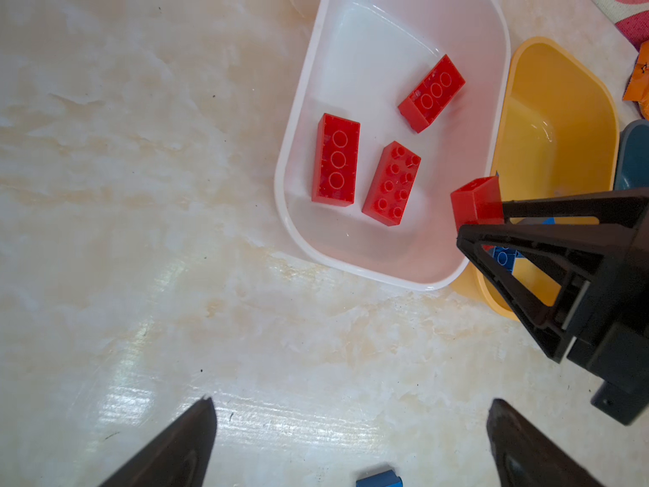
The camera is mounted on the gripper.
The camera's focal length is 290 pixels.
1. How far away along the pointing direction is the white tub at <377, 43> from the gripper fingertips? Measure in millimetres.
Approximately 261 mm
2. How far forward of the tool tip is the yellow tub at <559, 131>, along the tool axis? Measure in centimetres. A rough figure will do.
Approximately 30 cm
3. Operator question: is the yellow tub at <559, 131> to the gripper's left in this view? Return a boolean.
False
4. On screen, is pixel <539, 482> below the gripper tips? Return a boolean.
True
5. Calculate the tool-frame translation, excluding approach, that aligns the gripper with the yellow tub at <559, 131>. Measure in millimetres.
257 mm right, 52 mm up
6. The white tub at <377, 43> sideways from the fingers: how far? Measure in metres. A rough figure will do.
0.03 m right
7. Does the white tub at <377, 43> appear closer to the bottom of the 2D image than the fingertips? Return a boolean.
False
